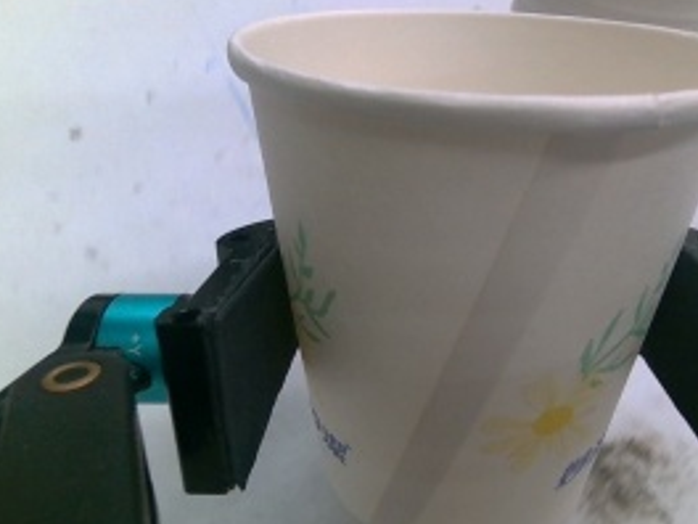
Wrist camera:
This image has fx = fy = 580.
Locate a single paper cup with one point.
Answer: (490,284)
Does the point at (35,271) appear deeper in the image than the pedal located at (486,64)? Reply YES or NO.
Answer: Can't see any pedal.
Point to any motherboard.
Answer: Can't see any motherboard.
